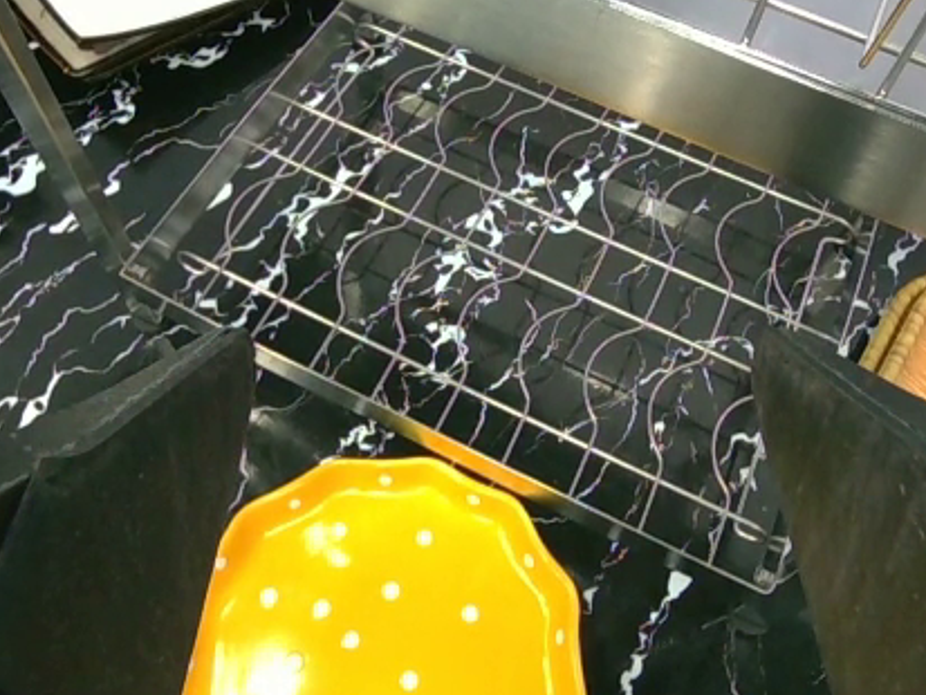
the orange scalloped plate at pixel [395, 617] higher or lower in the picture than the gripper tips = lower
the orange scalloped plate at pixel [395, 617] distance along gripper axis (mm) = 52
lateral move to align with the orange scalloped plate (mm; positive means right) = -55
